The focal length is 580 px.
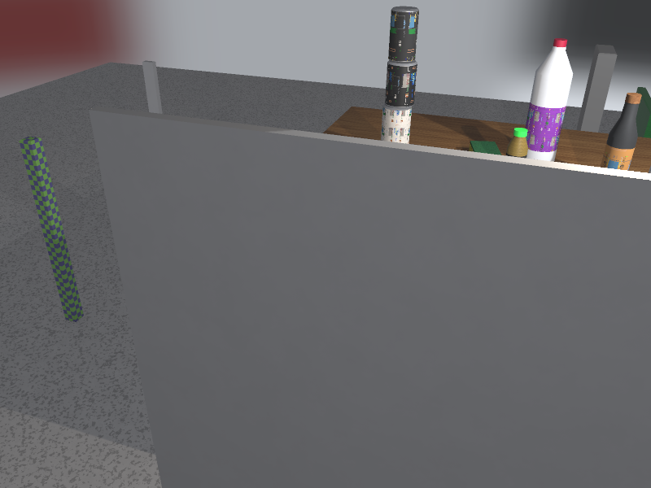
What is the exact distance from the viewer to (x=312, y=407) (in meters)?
0.929

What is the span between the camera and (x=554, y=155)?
1521 mm

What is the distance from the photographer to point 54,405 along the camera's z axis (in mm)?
2023

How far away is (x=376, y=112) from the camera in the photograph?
6.312 feet

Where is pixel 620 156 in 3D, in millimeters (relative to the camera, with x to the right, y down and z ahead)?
(667, -198, 1317)

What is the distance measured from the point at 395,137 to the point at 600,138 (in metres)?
0.671

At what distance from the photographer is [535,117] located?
1.472 metres

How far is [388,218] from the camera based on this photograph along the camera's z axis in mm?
725

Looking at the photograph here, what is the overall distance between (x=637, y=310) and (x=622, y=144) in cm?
76.0

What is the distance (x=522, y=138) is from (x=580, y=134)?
522 mm

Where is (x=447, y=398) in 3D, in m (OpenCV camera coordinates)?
(0.173, 0.221, 0.830)

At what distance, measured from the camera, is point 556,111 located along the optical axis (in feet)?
4.750

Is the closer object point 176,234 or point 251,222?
point 251,222

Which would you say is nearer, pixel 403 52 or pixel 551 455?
pixel 551 455

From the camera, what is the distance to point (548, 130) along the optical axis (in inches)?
57.95

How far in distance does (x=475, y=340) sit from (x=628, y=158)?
0.805 m

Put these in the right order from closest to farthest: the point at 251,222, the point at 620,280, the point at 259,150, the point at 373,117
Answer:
the point at 620,280 < the point at 259,150 < the point at 251,222 < the point at 373,117

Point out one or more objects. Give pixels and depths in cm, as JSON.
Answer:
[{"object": "bottle", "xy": [548, 103], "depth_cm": 144.1}, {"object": "can", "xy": [403, 34], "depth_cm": 137.9}]
